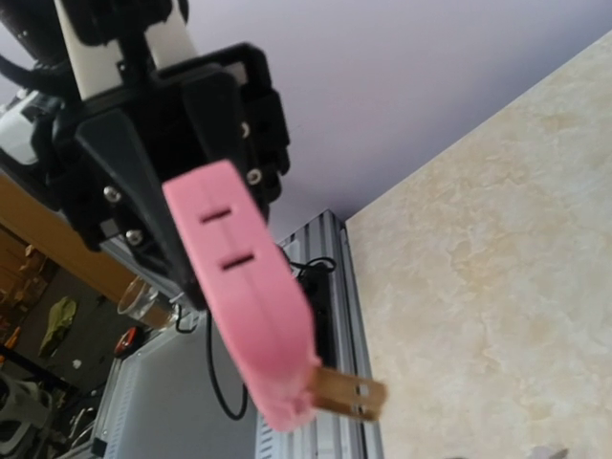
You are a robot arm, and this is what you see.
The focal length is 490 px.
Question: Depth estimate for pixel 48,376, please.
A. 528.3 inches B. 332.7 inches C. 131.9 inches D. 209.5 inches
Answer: C.

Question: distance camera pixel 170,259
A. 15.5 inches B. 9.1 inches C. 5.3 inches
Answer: C.

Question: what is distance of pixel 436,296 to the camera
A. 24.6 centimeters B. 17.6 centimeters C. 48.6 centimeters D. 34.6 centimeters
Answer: C.

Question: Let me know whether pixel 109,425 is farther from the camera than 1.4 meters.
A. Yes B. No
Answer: B.

